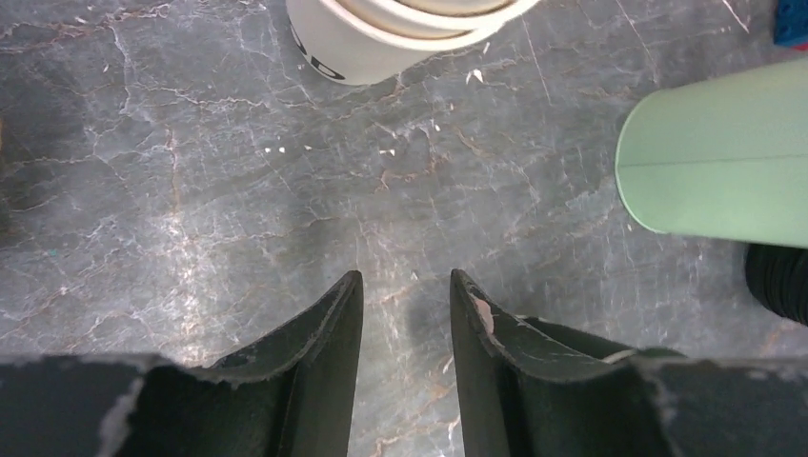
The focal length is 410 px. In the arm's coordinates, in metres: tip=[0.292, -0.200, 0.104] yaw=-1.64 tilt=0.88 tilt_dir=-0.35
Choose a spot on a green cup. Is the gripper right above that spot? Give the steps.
Green cup: at (711, 161)
Going straight down, the gripper lands at: (355, 255)
Gap right in the picture ≈ 0.185 m
Gap up in the picture ≈ 0.052 m
Picture right, in the arm's axes = (cos(yaw), sin(yaw)) = (cos(-1.64), sin(-1.64)) = (-0.069, -0.998)
Picture up, in the arm's axes = (-sin(yaw), cos(yaw)) = (0.998, -0.069)
Move = gap right × picture right + gap up × picture up = 0.185 × (-0.069, -0.998) + 0.052 × (0.998, -0.069) = (0.039, -0.188) m
Goal = tip + move = (0.292, -0.200) + (0.039, -0.188) = (0.331, -0.388) m
Distance to move = √(0.039² + (-0.188)²) = 0.192 m
Lined up (within 0.02 m)? 0.192 ≥ 0.02, so no
